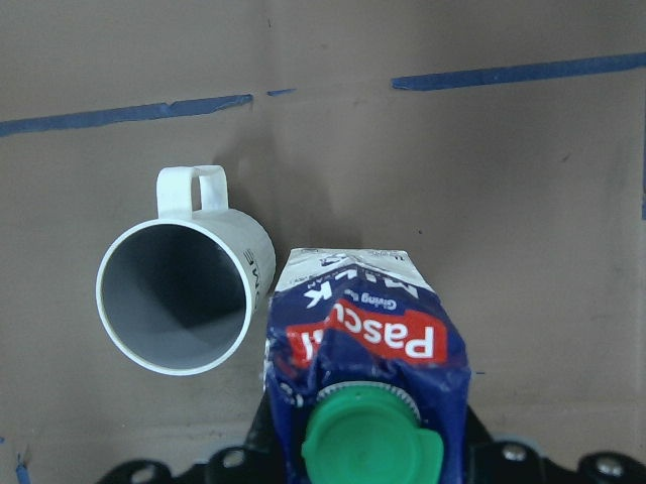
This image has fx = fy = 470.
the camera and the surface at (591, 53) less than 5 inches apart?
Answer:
No.
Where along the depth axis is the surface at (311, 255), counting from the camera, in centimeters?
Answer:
Around 21.3 centimeters.
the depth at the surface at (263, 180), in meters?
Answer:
0.318 meters.
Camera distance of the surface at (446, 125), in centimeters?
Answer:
Maybe 30.5 centimeters.
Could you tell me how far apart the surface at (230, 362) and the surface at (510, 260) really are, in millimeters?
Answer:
Estimated: 212 millimeters.
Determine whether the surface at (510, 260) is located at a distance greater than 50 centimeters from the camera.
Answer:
No.
